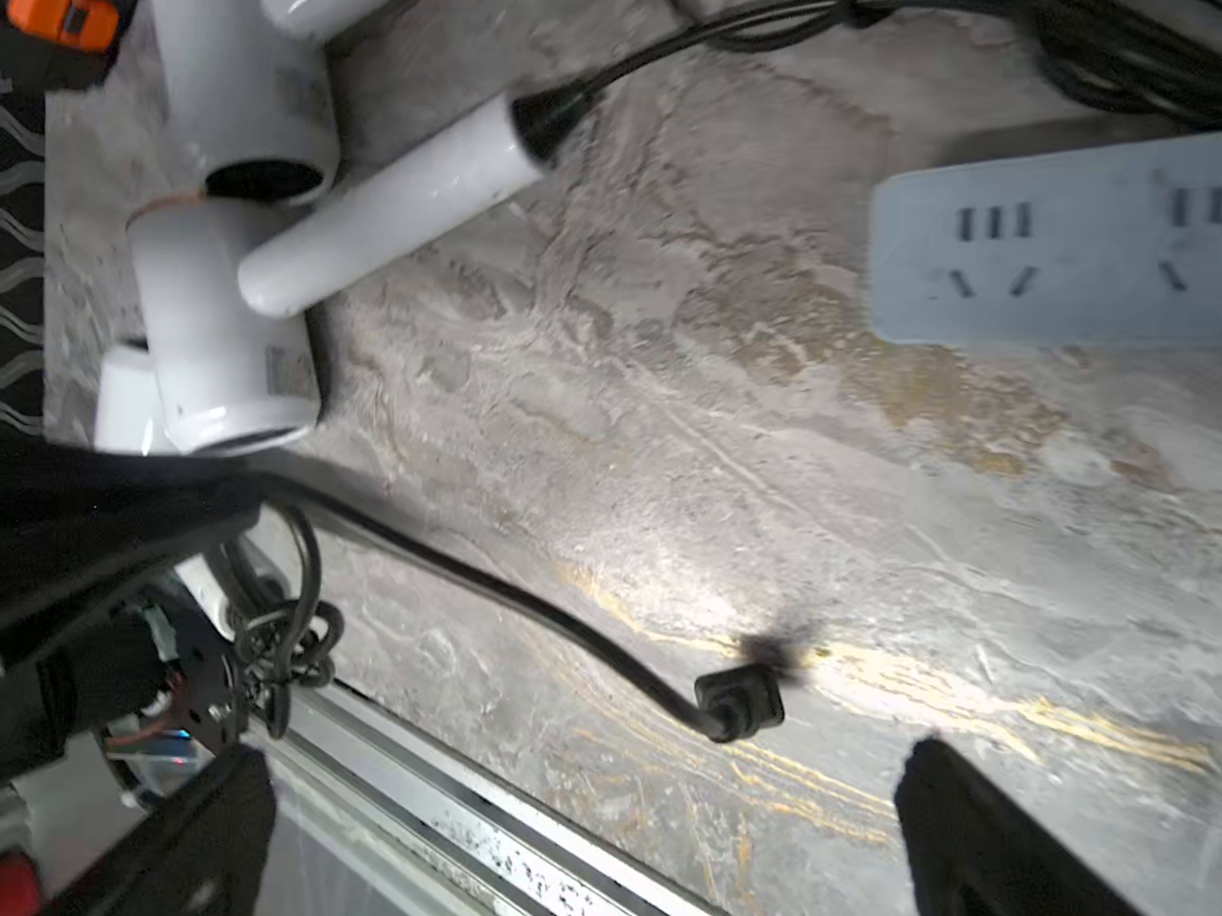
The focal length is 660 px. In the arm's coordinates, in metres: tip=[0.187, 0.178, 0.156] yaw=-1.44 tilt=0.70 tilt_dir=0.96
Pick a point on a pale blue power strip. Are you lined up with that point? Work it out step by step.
Pale blue power strip: pixel (1212, 223)
Where the gripper would land if lowered vertically: (834, 565)
Gap right in the image ≈ 0.087 m
Gap up in the image ≈ 0.088 m
Image right, in the arm's axes = (cos(yaw), sin(yaw)) = (cos(-1.44), sin(-1.44)) = (0.130, -0.991)
Image up, in the arm's axes = (-sin(yaw), cos(yaw)) = (0.991, 0.130)
Move = gap right * image right + gap up * image up = 0.087 * (0.130, -0.991) + 0.088 * (0.991, 0.130) = (0.099, -0.075) m
Goal = tip + move = (0.187, 0.178) + (0.099, -0.075) = (0.286, 0.103) m
Distance to move = sqrt(0.099^2 + (-0.075)^2) = 0.124 m
Lined up (within 0.02 m)? 0.124 >= 0.02, so no
